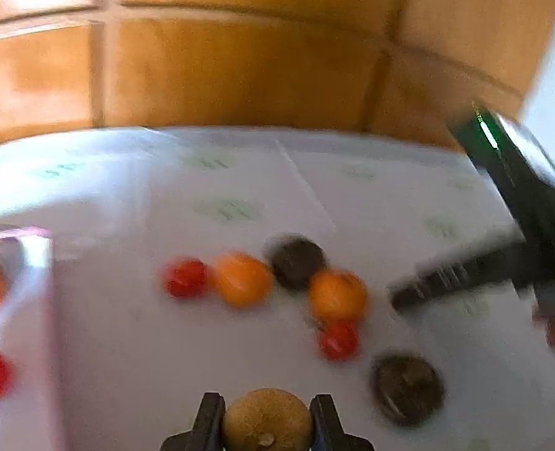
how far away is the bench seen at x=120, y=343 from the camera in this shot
around 20 cm
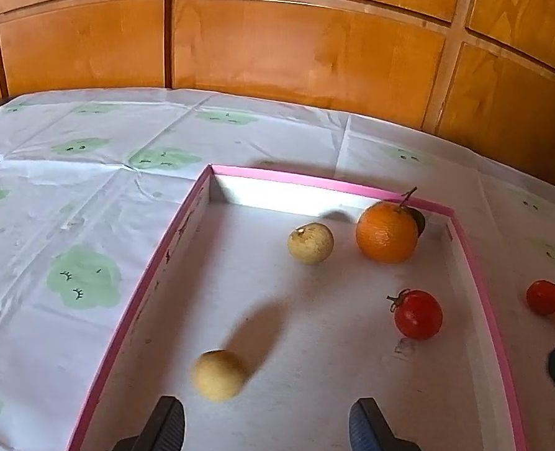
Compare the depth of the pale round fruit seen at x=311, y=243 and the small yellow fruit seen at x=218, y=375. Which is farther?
the pale round fruit
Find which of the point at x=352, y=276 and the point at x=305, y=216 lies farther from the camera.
the point at x=305, y=216
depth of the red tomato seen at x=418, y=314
around 19 cm
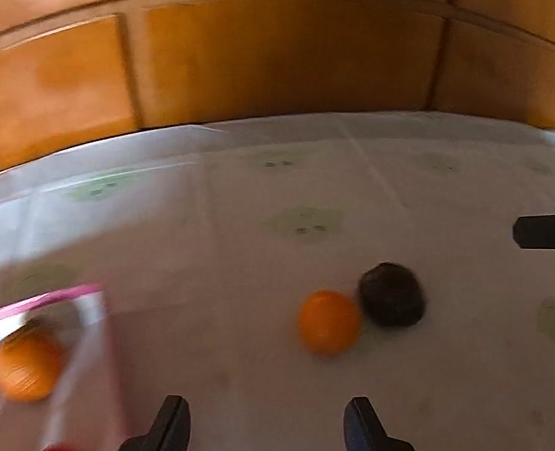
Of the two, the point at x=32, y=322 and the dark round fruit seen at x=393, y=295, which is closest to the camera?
the point at x=32, y=322
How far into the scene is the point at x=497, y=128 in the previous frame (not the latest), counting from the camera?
around 47 cm
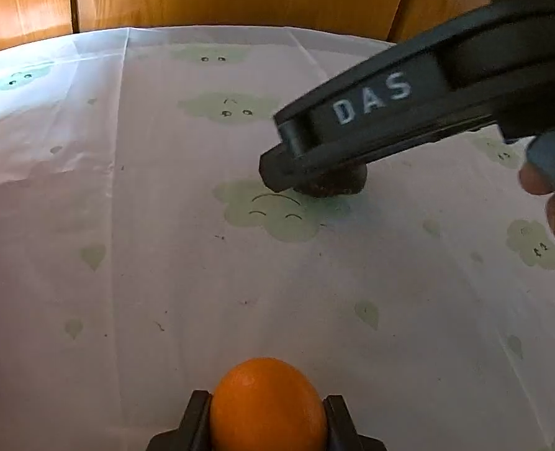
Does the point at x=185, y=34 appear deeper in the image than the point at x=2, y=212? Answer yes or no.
yes
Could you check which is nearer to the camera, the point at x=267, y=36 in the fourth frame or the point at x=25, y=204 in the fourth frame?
the point at x=25, y=204 in the fourth frame
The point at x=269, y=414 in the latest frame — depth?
around 9 cm
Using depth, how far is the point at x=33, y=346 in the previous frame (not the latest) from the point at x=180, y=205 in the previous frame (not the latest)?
around 17 cm
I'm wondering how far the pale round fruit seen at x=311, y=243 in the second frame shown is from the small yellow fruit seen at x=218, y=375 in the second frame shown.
around 10 cm
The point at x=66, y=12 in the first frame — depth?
around 35 cm
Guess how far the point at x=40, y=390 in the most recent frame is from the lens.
around 10 cm
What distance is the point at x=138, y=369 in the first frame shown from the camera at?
around 19 cm
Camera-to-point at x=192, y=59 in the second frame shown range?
around 52 cm
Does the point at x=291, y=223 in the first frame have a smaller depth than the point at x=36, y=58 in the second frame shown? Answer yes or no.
yes
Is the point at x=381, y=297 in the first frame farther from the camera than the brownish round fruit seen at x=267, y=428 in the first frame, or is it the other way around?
the point at x=381, y=297 in the first frame
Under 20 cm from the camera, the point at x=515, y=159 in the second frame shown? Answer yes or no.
no
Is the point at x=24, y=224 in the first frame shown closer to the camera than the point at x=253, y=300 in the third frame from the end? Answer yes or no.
no
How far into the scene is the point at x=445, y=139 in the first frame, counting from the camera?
around 66 cm
